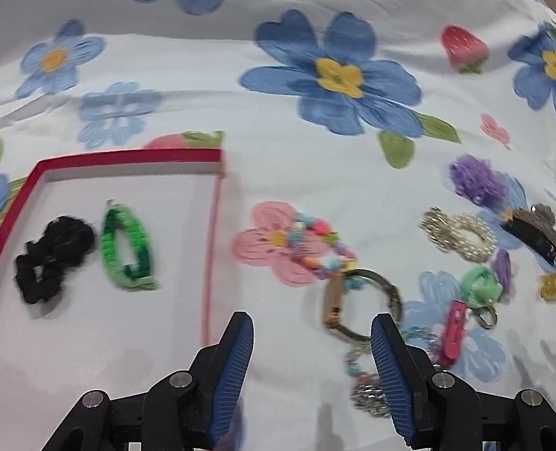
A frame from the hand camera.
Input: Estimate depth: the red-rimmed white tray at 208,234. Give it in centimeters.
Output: around 24.9 centimeters
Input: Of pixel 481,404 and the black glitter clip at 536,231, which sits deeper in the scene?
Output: the black glitter clip at 536,231
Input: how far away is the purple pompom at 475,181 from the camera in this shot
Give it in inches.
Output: around 12.3 inches
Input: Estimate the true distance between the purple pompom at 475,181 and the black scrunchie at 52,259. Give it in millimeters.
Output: around 439 millimeters
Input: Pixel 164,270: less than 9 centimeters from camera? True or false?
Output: false
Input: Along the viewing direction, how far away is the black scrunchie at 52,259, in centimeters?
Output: around 20.3 centimeters
